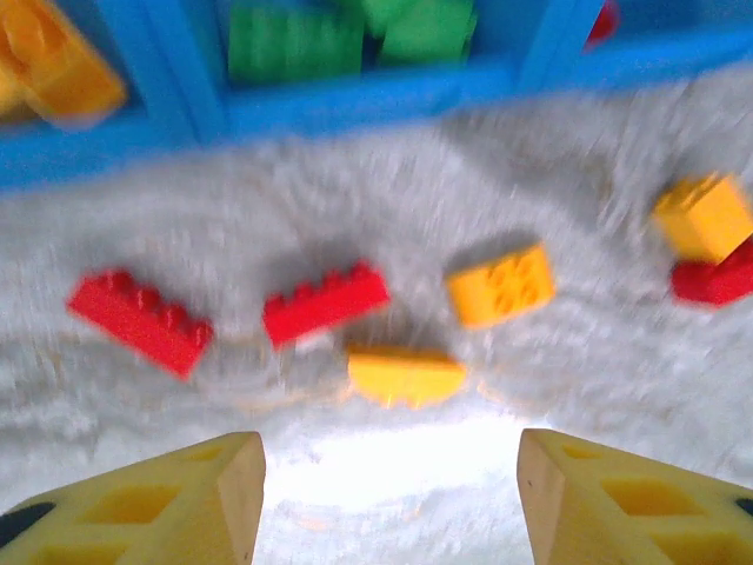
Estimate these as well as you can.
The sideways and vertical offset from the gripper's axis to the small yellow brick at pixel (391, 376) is 0.2 cm to the right and 7.5 cm down.
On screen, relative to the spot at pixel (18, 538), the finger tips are higher.
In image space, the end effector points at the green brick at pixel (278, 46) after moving up.
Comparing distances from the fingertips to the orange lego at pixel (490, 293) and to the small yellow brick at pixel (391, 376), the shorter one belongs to the small yellow brick.
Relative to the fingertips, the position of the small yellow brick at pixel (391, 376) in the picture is higher.
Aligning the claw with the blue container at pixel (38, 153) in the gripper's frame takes 13.8 cm to the left and 4.0 cm up.
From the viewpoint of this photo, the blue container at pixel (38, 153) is 18.0 cm away.
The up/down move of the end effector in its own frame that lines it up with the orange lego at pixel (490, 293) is 4.4 cm down.
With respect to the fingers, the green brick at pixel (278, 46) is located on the left.
